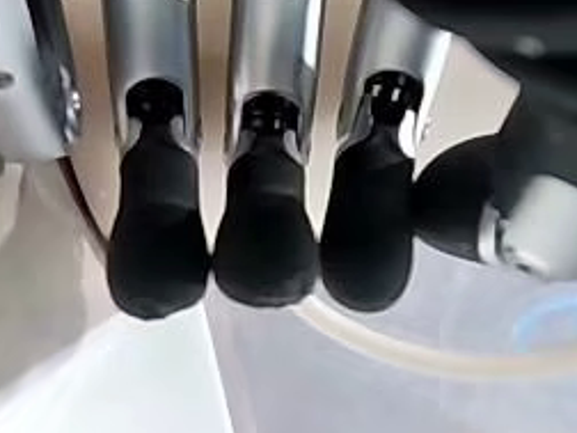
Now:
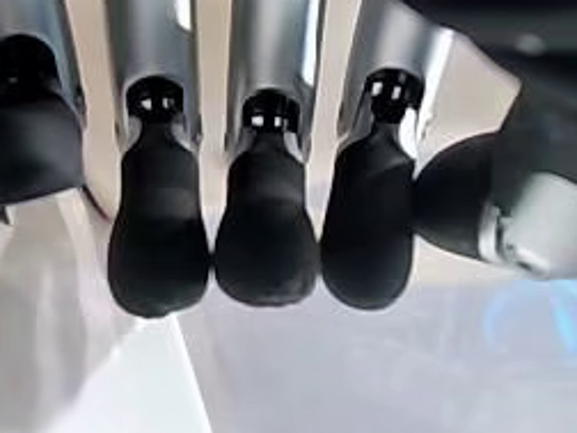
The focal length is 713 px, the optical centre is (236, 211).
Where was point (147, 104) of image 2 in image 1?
moved
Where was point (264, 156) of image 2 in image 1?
moved
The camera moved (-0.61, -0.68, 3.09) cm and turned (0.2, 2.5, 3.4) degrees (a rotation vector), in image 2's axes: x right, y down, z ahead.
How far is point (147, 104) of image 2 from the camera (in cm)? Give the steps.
Match in image 1: it moved, so can't triangulate
Depth ~ 13.0 cm
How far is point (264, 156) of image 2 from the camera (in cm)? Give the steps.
Match in image 1: it moved, so can't triangulate
Depth ~ 12.7 cm
